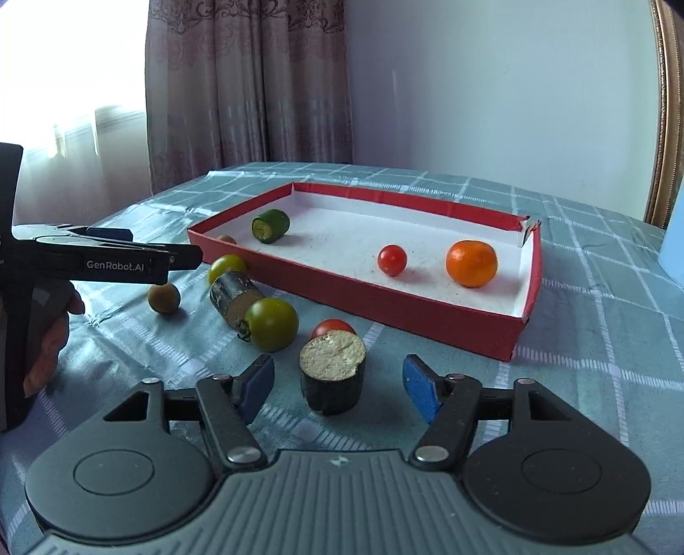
> What is the depth value of point (266, 305) in cm?
19.9 cm
> Say which is more distant from the camera: point (579, 277) or point (528, 528).
Point (579, 277)
> I want to know how far point (266, 185) is from the camera. Measure in cm.
55.6 cm
> i need the depth for point (299, 267)
Measure in cm.
23.5 cm
> Range to point (223, 319) in cm?
23.7 cm
> From this vantage point, how far off is point (359, 328) in cm?
22.2 cm
> Now find how far point (223, 319) is from point (299, 267). Measure in cm.
7.2 cm
> Estimate, in the real 3D scene, the distance from point (579, 277) to point (528, 528). Measure in cm.
31.6 cm
